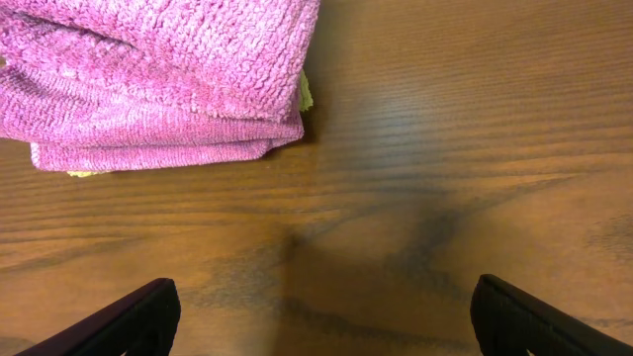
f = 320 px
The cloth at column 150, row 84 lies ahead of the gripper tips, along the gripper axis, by 69 mm.
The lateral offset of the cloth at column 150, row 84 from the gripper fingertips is 71 mm to the left.
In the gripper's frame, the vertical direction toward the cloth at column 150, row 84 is up.
